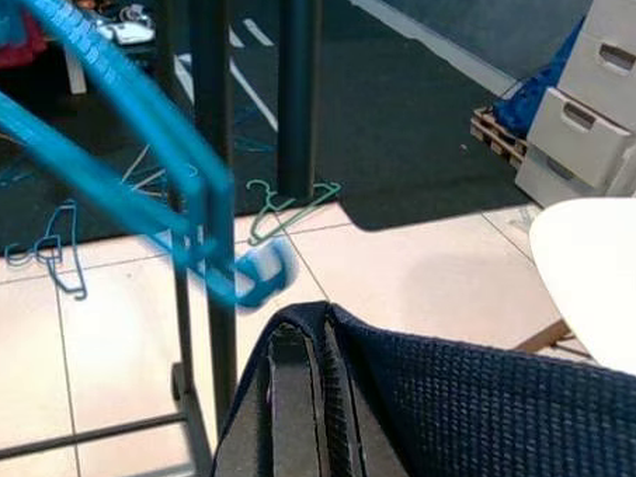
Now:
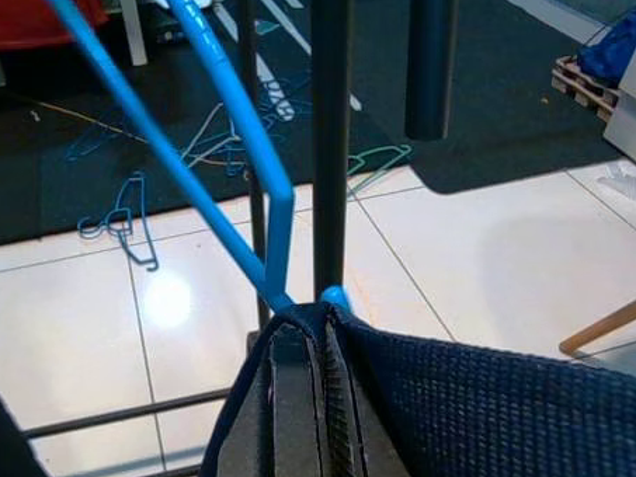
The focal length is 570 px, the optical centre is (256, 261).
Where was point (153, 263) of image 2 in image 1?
[82, 291]
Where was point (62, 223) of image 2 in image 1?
out of view
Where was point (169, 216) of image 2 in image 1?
[100, 245]
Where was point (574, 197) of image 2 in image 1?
[488, 237]
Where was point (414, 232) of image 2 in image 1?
[340, 267]
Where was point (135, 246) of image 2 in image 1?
[64, 274]
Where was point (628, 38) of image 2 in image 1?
[534, 95]
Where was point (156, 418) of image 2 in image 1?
[76, 449]
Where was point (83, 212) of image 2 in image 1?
[11, 238]
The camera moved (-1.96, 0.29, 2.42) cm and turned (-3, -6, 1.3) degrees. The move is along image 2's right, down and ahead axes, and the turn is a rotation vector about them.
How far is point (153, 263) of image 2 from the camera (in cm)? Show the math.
Same point in image 1: (82, 291)
Lens distortion: small
Without the rotation = (82, 291) rotated by (3, 6, -1.3) degrees = (146, 264)
Shift in x = 146 - 153 = -7 px, too small to triangulate
Depth ≈ 113.0 cm
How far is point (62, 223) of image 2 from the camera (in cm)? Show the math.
Same point in image 1: out of view, so can't triangulate
Depth ≈ 122.1 cm
